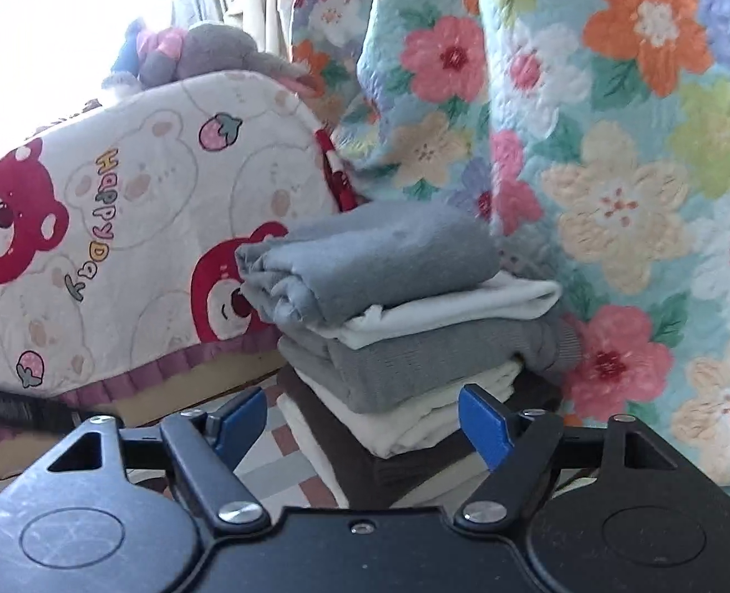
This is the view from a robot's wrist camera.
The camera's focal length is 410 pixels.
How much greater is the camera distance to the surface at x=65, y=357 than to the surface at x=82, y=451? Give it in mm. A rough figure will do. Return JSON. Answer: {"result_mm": 500}
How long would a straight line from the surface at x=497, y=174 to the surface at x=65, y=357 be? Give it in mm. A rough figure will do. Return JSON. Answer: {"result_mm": 727}
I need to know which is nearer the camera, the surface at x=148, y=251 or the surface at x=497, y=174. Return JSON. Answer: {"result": "surface at x=497, y=174"}
